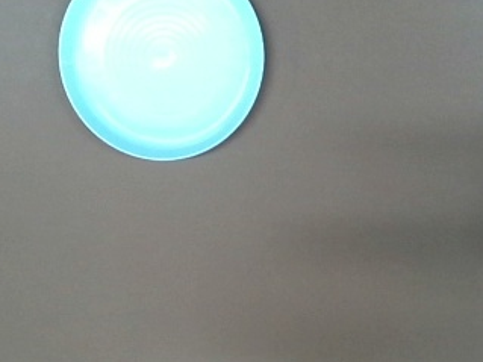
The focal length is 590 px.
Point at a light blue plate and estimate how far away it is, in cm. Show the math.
Pixel: (162, 52)
Edges: (59, 54), (264, 54)
Size in the image = 264 - 59 = 205 px
Real size ~ 18.7 cm
Depth = focal length * real size / size in the image = 590 * 18.7 / 205 = 53.8 cm
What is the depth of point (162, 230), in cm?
58.3
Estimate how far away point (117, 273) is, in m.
0.59
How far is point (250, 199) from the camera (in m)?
0.57
